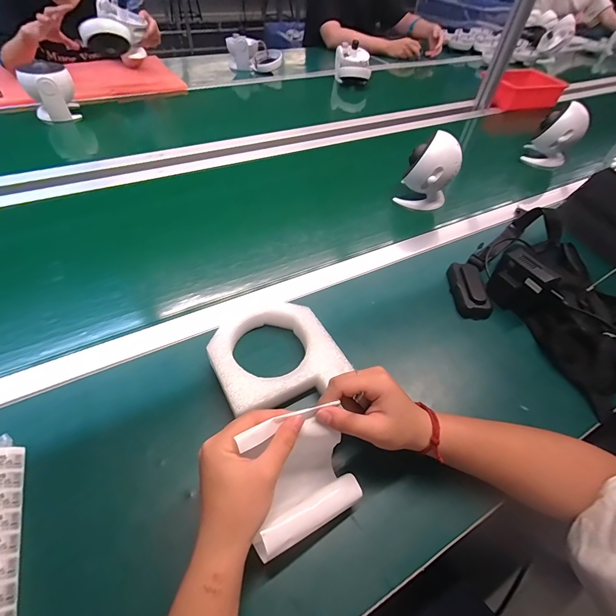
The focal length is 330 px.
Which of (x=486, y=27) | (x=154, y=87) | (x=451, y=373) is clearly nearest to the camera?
(x=451, y=373)

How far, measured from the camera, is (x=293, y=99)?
130.8cm

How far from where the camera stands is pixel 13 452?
1.105 feet

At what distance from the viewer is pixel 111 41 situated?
0.832 metres

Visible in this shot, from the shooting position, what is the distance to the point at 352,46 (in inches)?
45.85

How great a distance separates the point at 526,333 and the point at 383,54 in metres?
1.490

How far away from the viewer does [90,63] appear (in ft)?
3.603

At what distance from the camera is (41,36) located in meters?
0.854

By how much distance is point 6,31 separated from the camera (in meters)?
0.969

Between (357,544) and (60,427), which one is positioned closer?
(357,544)

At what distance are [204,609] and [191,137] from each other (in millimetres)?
1374

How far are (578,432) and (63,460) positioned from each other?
23.52 inches

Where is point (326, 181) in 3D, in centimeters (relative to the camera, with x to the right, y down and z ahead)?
(5.9, -40.3, 105.1)

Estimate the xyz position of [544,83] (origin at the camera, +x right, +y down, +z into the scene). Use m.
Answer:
(0.807, -0.768, 1.134)

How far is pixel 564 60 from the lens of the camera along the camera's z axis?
187.9cm

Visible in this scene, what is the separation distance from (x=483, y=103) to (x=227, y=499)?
1.384 m

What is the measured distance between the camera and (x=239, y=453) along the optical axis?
0.873 ft

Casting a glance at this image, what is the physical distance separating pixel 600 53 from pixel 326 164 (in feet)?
6.421

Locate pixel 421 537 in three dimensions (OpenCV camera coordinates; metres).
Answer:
(0.111, 0.225, 0.326)

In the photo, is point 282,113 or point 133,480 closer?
point 133,480

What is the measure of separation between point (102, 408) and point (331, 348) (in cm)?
27.4

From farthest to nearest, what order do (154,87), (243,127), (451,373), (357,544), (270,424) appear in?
1. (243,127)
2. (154,87)
3. (451,373)
4. (357,544)
5. (270,424)
